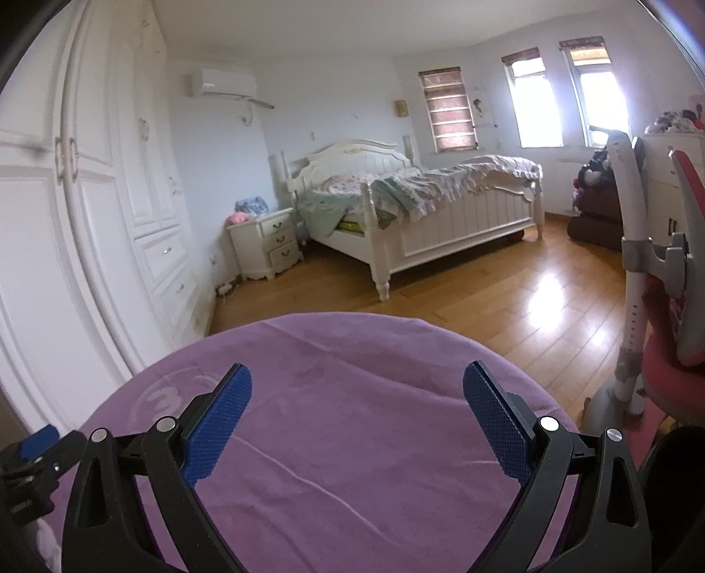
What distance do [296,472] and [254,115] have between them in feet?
12.28

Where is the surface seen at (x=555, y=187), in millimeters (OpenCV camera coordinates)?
(2543, -1364, 2573)

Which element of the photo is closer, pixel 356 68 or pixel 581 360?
pixel 581 360

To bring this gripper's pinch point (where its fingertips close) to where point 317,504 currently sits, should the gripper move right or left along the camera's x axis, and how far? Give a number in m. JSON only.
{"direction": "left", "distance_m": 0.026}

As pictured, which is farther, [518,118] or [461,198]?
[518,118]

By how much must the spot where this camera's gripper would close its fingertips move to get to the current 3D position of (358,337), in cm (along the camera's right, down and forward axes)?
(0.3, 1.1, 17.9)

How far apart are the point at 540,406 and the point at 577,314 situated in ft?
4.68

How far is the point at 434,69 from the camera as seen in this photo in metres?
3.09

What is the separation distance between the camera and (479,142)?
3468mm

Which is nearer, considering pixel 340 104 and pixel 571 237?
pixel 571 237

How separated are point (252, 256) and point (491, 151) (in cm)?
365.8

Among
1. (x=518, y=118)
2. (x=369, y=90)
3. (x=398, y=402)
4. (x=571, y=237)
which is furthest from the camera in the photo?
(x=369, y=90)

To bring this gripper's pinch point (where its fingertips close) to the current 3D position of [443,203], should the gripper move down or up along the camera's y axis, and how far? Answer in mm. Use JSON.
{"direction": "up", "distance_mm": 625}

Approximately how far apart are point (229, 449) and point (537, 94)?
4278 mm

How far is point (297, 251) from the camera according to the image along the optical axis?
115.20 inches

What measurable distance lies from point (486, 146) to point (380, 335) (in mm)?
4349

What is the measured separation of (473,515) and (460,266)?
2060 mm

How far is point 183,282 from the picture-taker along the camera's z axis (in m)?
1.47

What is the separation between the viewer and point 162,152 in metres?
1.38

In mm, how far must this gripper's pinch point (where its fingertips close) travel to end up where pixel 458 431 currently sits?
105

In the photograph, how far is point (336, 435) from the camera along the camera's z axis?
200mm

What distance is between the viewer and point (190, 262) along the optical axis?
5.777ft

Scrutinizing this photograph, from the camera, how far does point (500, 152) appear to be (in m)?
3.21

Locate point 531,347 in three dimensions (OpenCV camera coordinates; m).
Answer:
(0.788, 0.230, 1.019)

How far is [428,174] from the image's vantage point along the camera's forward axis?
1.62 meters

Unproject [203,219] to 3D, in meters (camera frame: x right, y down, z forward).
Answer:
(-1.502, -0.753, 2.343)

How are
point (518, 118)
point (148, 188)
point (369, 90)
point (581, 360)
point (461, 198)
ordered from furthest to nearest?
point (369, 90) → point (518, 118) → point (461, 198) → point (148, 188) → point (581, 360)
